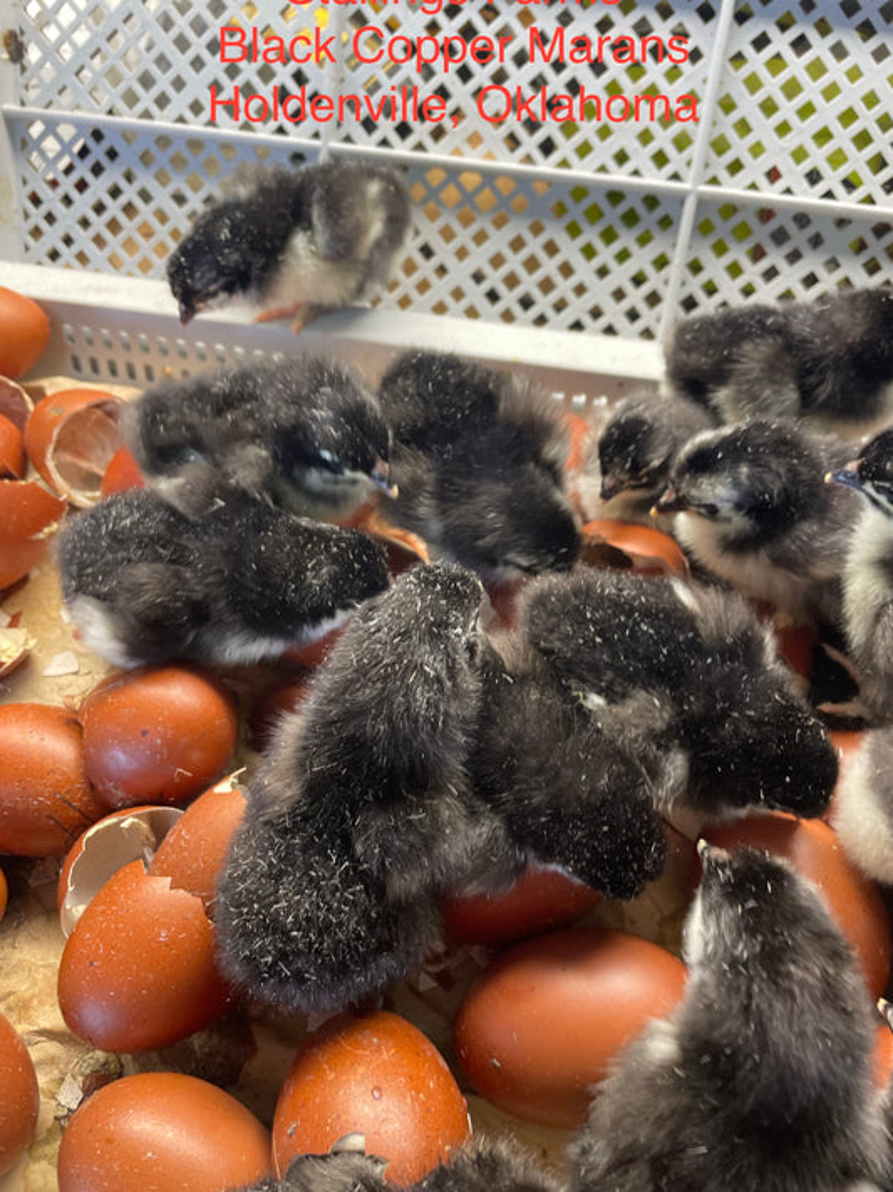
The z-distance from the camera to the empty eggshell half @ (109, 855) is 36.4 cm.
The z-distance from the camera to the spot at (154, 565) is 38.7 cm.
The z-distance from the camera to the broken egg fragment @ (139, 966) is 31.9 cm.
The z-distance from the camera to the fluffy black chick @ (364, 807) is 30.5 cm.
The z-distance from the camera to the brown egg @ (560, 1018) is 30.5 cm.
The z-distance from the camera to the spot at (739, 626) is 34.9 cm.
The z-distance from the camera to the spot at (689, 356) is 47.0 cm.
